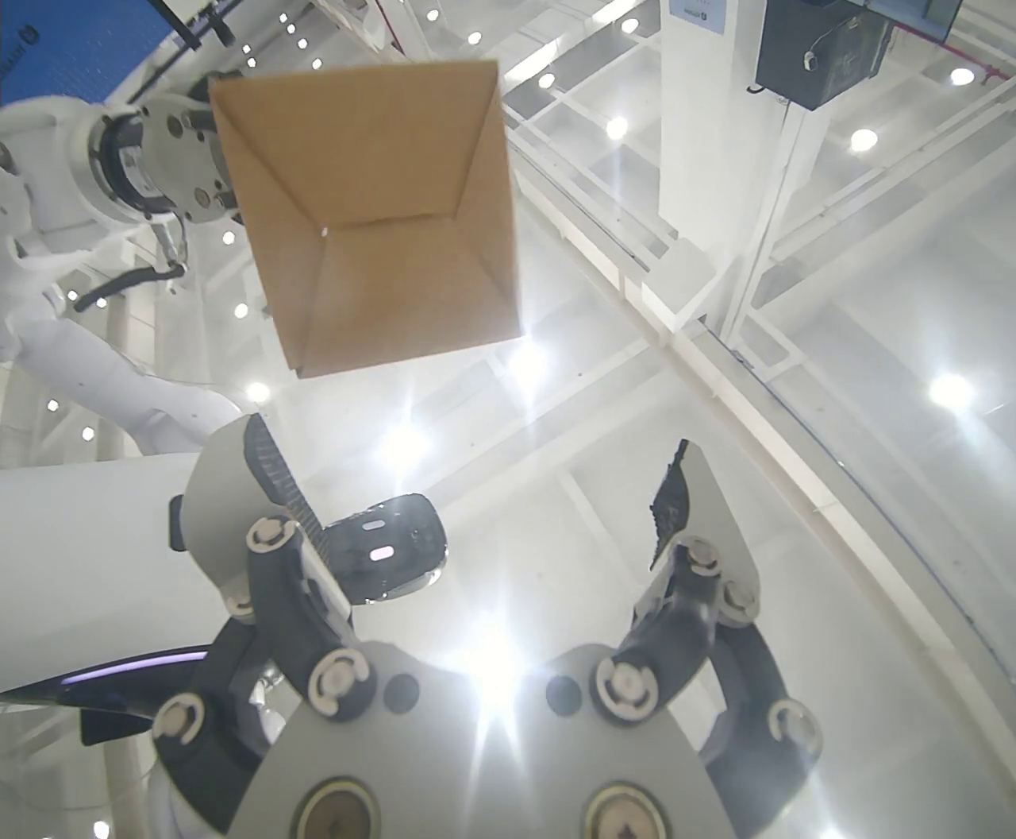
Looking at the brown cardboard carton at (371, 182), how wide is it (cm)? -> About 7.8cm
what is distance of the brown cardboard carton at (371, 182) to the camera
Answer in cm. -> About 10.6cm
